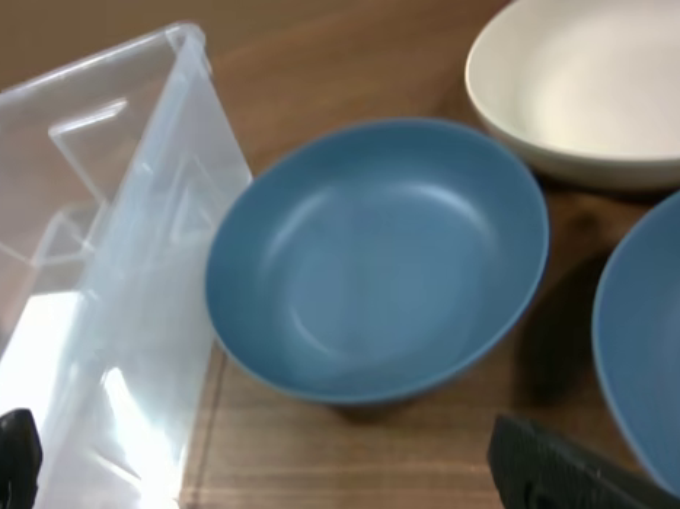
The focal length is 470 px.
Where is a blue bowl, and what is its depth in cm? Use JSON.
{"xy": [383, 240], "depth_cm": 32.6}
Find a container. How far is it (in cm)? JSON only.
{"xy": [42, 223], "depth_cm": 49.7}
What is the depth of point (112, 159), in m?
0.44
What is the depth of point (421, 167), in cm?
33.1
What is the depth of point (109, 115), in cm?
40.0
